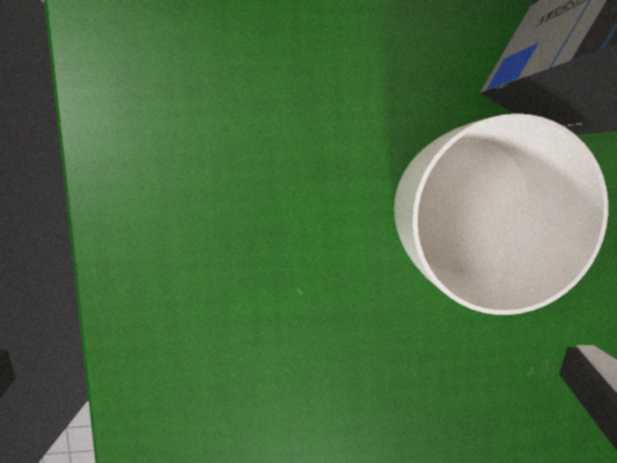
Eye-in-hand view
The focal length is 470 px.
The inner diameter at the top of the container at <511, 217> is 6.1 cm.
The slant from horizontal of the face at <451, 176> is 0°.
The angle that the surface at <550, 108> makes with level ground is 90°.
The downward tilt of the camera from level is 81°.
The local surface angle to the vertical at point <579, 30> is 0°.
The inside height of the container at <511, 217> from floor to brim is 3.8 cm.
